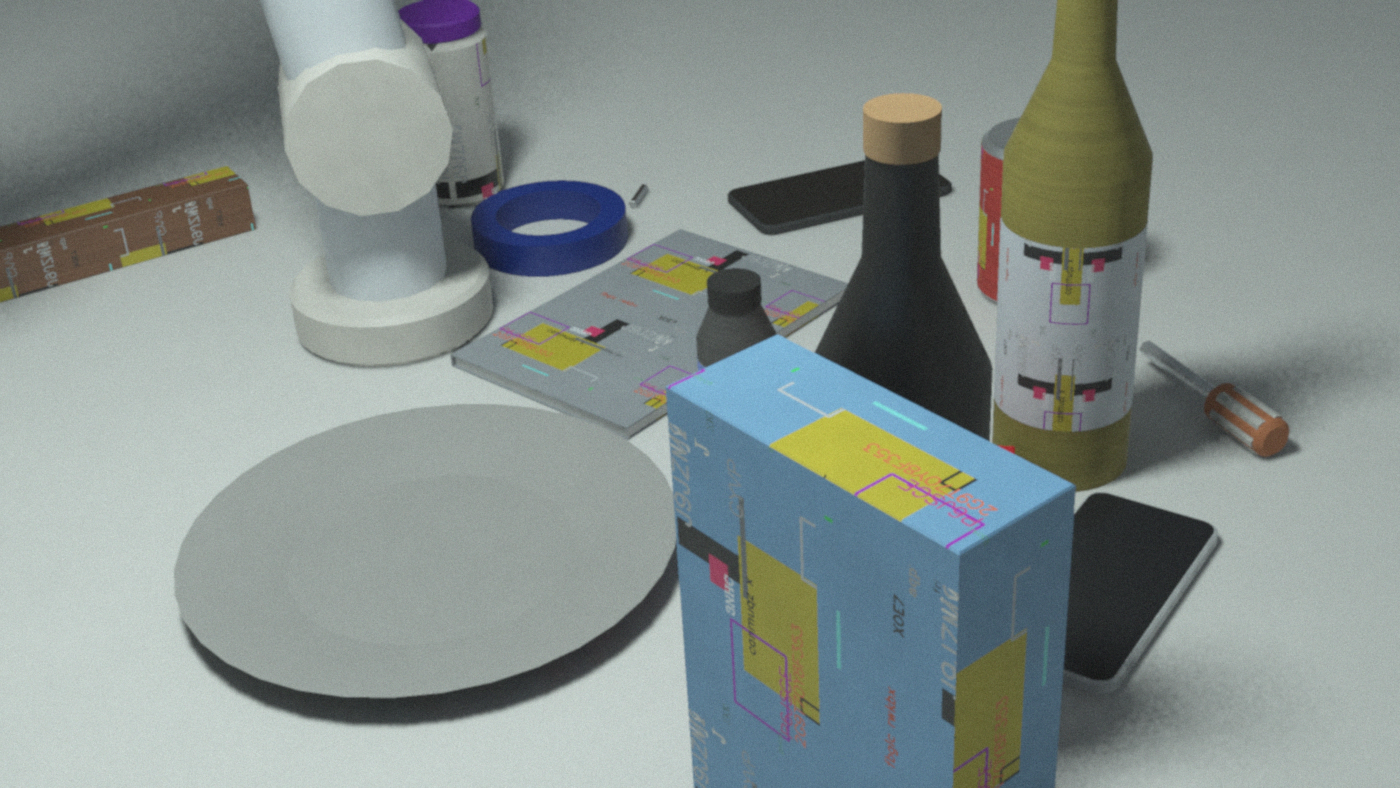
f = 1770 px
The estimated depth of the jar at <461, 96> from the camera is 1.298 m.
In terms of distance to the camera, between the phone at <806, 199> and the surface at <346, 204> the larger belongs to the phone at <806, 199>.
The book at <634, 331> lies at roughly 1.144 m from the camera.
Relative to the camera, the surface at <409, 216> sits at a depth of 1.123 m.
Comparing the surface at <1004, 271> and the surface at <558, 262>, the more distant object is the surface at <558, 262>.
